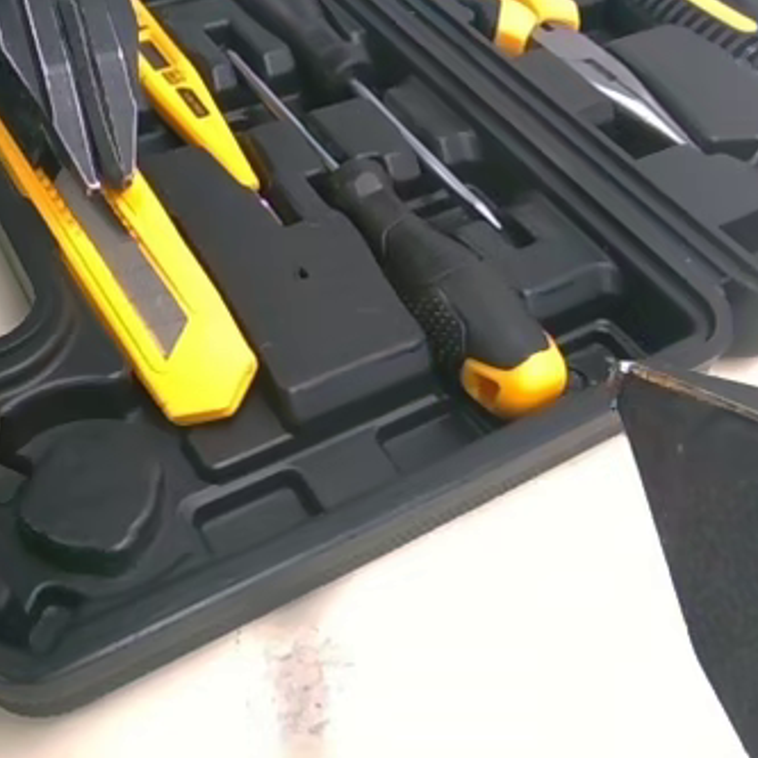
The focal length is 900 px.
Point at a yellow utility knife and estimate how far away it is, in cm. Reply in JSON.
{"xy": [149, 287], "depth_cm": 21.5}
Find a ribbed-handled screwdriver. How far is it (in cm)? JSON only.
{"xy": [433, 287], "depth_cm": 21.7}
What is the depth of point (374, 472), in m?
0.194
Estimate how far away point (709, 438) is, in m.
0.082
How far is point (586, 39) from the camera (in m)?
0.301
